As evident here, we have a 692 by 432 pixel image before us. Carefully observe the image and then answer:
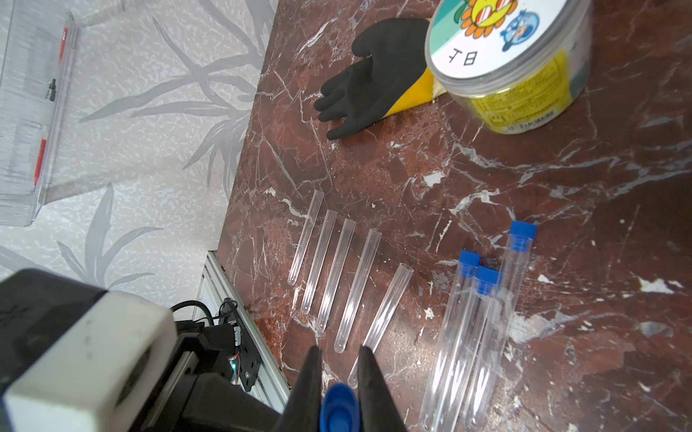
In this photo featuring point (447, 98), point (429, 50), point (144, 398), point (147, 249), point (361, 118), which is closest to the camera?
point (144, 398)

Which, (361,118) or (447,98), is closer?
(447,98)

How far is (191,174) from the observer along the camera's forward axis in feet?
2.110

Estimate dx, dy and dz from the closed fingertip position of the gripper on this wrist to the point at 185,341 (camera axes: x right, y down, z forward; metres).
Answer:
(-0.092, 0.019, 0.051)

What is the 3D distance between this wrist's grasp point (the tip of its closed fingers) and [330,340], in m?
0.250

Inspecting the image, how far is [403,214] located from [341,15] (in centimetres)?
33.7

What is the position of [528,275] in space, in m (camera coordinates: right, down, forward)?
(0.145, 0.042, 0.185)

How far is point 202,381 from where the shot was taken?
0.123 meters

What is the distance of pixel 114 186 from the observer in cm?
55.9

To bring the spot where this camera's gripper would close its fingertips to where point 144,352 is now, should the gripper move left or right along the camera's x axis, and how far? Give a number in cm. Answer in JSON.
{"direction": "left", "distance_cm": 5.8}

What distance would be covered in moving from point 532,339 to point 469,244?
76 millimetres

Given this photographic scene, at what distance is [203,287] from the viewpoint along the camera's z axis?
2.310ft

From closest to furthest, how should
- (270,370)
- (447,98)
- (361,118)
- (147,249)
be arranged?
(447,98), (361,118), (270,370), (147,249)

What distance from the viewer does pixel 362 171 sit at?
1.052ft

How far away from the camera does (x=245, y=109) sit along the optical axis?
2.198 ft

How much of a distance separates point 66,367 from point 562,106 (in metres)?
0.277

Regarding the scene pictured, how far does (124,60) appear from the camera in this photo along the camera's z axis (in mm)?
507

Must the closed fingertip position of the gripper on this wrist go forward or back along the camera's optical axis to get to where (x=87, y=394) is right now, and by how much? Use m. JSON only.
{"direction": "back", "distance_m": 0.037}

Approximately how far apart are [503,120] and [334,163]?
222mm

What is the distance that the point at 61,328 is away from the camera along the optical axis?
6.5 cm

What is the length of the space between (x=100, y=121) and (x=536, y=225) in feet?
2.483

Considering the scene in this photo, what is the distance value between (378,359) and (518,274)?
0.163m

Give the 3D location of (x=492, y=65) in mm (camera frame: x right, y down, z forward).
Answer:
(89, -82, 140)

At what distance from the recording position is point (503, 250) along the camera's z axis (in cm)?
19.8

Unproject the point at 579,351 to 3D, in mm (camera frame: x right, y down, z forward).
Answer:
(160, 83, 160)

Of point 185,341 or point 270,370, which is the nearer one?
point 185,341

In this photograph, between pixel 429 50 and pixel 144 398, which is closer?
pixel 144 398
